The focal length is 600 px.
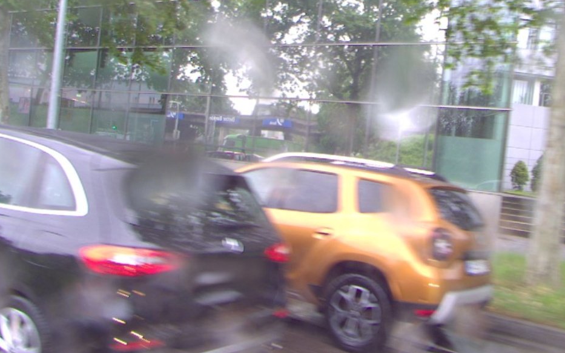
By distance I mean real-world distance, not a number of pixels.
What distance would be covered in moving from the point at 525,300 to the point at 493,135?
10809 mm

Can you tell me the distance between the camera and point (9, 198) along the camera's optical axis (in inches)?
161

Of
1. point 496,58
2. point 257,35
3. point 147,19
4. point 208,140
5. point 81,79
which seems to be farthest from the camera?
point 81,79

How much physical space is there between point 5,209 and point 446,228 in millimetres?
3262

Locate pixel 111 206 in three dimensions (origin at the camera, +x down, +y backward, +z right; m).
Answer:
(0.15, -3.29, -0.89)

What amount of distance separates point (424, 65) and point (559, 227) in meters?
21.3

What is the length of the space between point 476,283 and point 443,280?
0.53 m

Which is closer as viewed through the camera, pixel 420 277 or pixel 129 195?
pixel 129 195

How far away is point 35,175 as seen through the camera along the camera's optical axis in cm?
369

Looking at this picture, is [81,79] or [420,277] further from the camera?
[81,79]

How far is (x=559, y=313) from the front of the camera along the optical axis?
7027 millimetres

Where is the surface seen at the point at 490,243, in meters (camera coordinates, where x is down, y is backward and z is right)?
(0.61, -5.45, 1.97)

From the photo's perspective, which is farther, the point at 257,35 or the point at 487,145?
the point at 257,35

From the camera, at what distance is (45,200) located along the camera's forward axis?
368 centimetres

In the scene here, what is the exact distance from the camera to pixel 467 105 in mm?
22231

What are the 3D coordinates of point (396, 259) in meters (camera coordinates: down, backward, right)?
(0.68, -5.00, 0.97)

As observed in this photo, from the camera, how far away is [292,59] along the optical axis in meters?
31.4

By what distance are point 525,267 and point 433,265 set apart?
20.1 ft

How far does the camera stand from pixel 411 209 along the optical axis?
17.0 ft

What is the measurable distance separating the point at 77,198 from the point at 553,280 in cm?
707

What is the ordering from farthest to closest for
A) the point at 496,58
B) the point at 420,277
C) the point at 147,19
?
the point at 147,19, the point at 496,58, the point at 420,277

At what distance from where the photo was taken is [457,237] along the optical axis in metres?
5.08

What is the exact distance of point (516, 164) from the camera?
3288 cm
